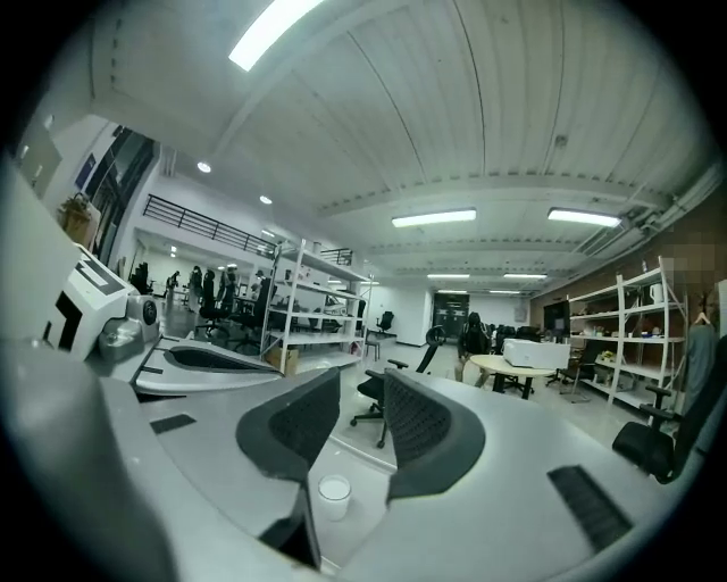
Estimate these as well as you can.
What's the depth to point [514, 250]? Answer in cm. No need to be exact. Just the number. 283
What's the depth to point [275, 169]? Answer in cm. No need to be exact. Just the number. 198
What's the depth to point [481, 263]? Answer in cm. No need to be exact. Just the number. 428
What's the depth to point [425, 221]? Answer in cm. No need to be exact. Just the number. 224
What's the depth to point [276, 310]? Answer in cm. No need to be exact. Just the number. 219
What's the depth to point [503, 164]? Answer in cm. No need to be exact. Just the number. 134
